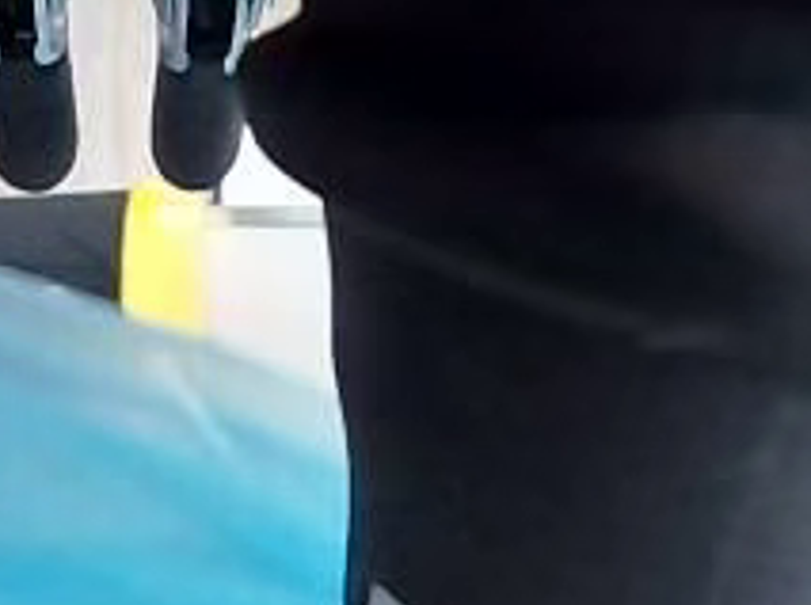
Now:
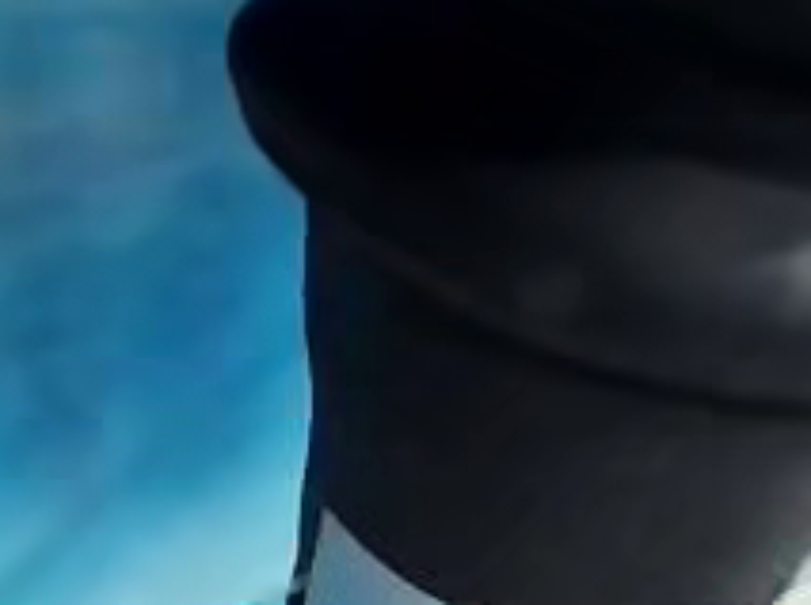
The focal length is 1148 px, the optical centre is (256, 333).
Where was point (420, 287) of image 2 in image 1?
on the gripper
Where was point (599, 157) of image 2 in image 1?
on the gripper
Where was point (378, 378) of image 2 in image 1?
on the gripper
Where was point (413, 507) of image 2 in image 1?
on the gripper
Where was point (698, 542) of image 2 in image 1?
on the gripper
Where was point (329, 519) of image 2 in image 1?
on the gripper
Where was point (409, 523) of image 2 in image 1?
on the gripper
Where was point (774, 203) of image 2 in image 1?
on the gripper
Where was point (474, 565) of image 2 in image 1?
on the gripper
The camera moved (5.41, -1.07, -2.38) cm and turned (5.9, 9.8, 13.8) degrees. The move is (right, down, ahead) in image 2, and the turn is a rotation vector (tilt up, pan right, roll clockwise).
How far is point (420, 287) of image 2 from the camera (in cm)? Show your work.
In image 1: it moves with the camera, so can't triangulate
Estimated depth ≈ 8.0 cm
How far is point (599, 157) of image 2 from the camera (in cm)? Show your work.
In image 1: it moves with the camera, so can't triangulate
Estimated depth ≈ 6.8 cm
